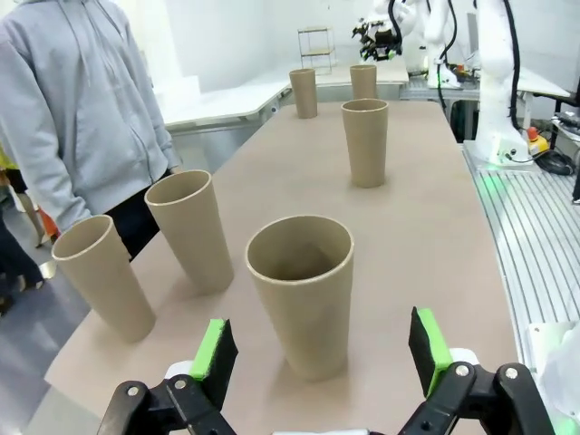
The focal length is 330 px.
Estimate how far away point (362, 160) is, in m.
0.600
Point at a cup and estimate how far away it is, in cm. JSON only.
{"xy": [302, 290], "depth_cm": 22.9}
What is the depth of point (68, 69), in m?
0.536
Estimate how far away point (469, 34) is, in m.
2.124
